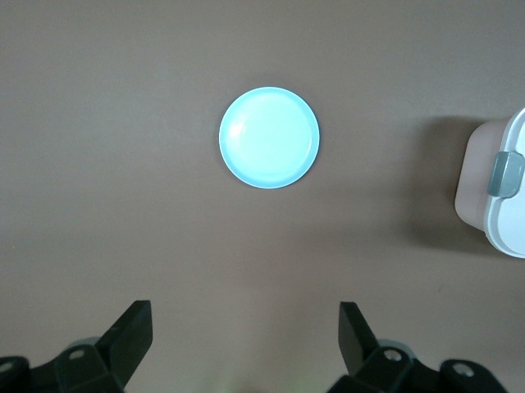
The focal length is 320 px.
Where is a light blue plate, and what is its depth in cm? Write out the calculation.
Pixel: (268, 134)
Edges: (269, 87), (269, 187)
Apparent span = 187 - 87 = 100 px
True span ≈ 18.5 cm
Depth = focal length * true span / apparent span = 320 * 18.5 / 100 = 59.2 cm
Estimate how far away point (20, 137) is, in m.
0.618
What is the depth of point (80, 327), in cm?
67.9
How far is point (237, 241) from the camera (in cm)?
63.9
